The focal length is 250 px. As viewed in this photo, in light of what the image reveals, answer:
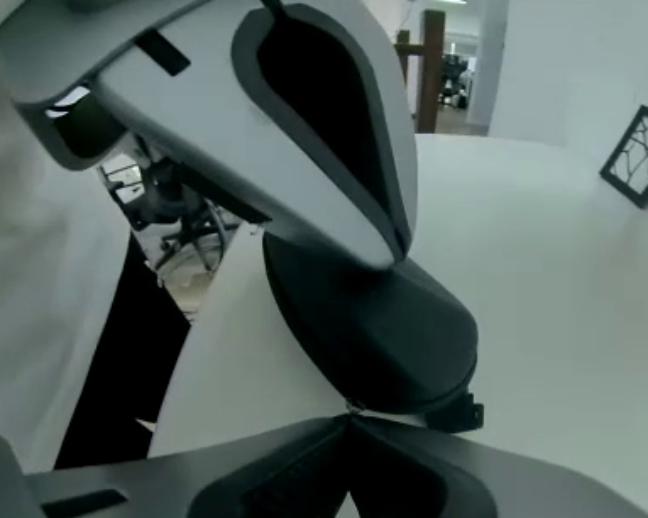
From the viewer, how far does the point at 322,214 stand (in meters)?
0.076

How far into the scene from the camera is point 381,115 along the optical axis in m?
0.082

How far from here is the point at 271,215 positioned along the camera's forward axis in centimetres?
7.6

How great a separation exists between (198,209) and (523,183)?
1200 millimetres

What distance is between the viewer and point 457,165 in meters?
0.328

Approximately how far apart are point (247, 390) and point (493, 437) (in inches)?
5.39

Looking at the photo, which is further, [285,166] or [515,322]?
[515,322]

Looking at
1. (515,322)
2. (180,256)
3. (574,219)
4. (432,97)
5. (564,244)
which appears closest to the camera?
(515,322)

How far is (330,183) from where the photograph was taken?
0.076 meters

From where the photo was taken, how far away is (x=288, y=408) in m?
0.124

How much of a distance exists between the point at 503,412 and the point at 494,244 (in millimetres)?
146

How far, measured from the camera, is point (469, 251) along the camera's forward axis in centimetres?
19.3

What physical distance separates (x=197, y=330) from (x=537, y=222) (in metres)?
0.326

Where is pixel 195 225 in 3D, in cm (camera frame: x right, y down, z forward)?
(-62.6, -16.9, 120.8)

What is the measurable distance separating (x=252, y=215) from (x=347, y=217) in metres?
0.029

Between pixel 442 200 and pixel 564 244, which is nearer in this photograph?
pixel 564 244

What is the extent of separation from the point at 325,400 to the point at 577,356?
15.9 cm

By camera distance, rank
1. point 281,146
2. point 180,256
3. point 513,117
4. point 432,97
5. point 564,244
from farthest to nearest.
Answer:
point 432,97, point 180,256, point 513,117, point 564,244, point 281,146

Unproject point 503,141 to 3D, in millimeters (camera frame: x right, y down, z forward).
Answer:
(335, -238, 408)

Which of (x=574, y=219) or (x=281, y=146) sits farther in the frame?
(x=574, y=219)

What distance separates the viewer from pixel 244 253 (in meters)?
0.233

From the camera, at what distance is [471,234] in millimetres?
209

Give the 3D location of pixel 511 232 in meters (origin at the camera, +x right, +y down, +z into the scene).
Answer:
(0.175, -0.029, 0.204)
